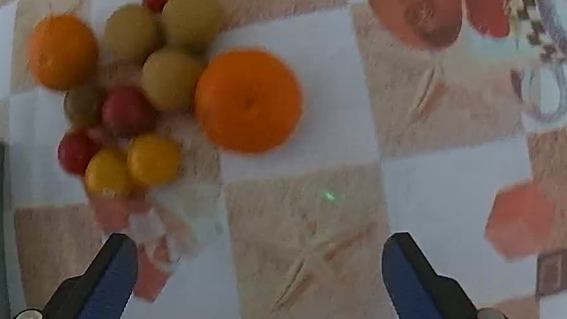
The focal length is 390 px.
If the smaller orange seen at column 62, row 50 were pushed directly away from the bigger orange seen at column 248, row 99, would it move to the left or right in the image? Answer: left
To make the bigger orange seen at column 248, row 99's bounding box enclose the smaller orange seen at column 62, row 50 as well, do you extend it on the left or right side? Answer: left
